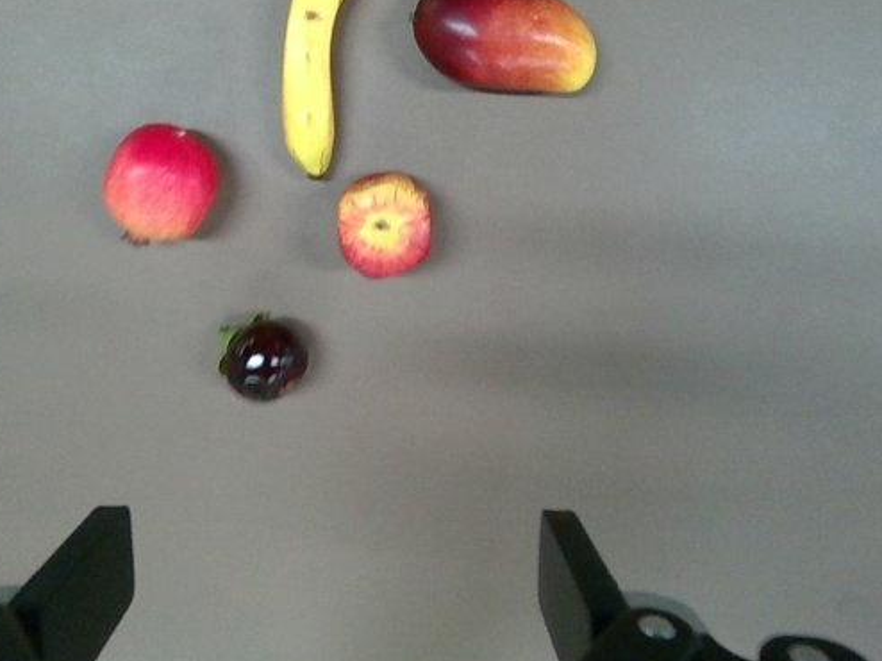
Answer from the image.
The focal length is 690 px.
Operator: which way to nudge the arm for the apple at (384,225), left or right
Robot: right
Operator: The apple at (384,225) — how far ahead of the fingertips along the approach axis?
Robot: around 290 mm
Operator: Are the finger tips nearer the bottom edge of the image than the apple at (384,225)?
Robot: yes
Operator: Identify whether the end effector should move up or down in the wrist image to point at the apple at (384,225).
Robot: up
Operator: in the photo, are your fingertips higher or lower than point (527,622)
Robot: higher
